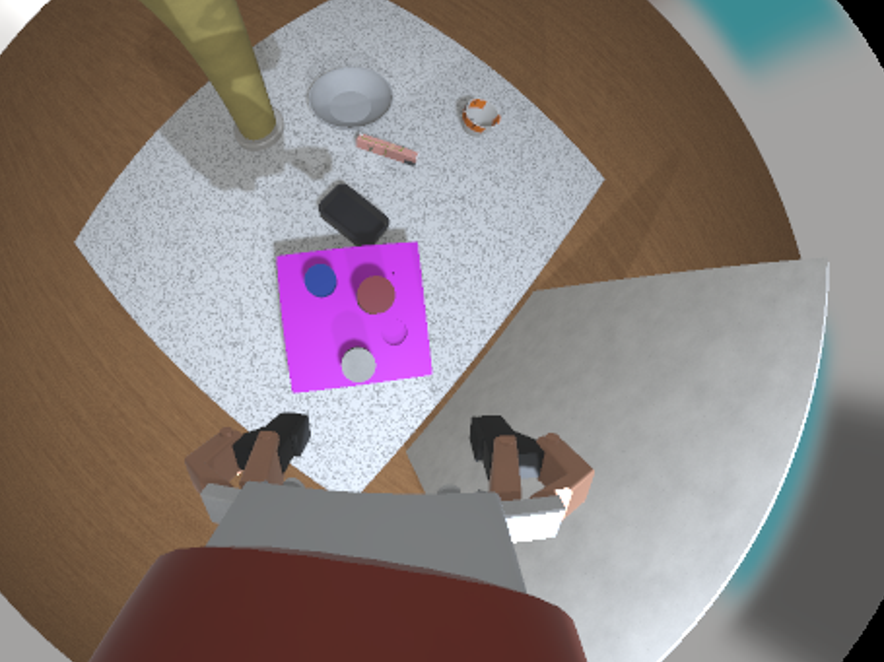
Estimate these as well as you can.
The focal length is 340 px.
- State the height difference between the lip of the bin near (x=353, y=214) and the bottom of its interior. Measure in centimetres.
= 2.7
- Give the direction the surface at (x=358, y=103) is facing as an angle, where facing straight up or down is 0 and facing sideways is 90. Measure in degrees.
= 2
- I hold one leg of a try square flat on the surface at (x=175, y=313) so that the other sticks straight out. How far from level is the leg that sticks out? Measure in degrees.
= 90
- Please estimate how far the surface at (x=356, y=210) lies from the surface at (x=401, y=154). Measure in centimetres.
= 12.1
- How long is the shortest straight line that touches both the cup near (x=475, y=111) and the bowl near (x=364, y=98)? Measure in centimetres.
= 12.4
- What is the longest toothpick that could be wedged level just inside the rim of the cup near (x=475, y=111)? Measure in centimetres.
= 6.3
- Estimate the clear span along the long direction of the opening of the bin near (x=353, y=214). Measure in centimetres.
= 9.7
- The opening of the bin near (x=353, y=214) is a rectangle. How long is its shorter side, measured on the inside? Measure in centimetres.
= 5.2
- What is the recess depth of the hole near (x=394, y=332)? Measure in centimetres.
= 0.6
